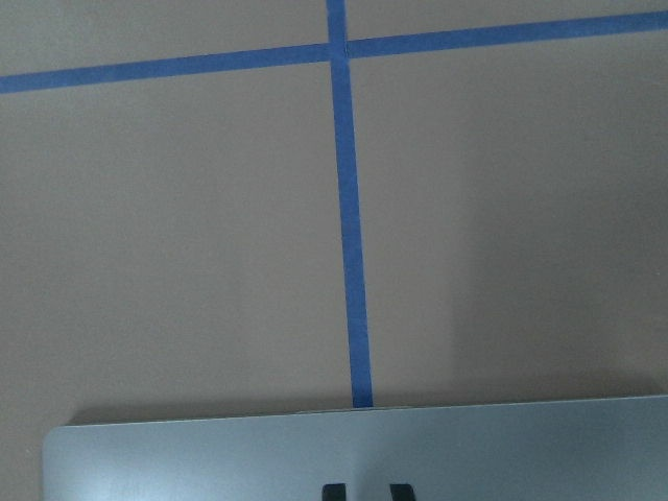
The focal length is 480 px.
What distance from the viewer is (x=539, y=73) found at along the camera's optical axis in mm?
244

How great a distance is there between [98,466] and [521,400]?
20.9 cm

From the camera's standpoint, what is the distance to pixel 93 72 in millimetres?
262

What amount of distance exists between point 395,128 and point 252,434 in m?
0.167

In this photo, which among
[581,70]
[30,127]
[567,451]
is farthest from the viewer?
[30,127]

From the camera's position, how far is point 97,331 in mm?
251

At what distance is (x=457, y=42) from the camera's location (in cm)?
24.8

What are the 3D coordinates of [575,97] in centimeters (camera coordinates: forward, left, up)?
(24.2, -12.1, 7.7)

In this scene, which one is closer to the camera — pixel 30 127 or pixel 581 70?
pixel 581 70

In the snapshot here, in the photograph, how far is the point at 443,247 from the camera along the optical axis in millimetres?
241

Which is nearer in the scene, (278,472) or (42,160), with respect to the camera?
(278,472)

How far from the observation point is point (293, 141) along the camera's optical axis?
0.251m

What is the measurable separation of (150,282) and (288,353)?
8.1 cm

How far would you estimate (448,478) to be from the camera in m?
0.225

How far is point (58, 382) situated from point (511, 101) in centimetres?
27.3

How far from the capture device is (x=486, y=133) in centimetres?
24.4

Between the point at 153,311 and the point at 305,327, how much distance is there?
7.9cm

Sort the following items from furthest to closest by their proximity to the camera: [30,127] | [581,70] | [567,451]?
1. [30,127]
2. [581,70]
3. [567,451]

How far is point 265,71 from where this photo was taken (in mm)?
255

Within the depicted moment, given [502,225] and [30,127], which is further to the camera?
[30,127]

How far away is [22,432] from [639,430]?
302mm

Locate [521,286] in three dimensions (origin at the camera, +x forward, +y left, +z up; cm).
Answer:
(23.7, -9.2, -1.7)

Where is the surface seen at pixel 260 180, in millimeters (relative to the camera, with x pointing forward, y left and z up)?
(251, 38, 38)
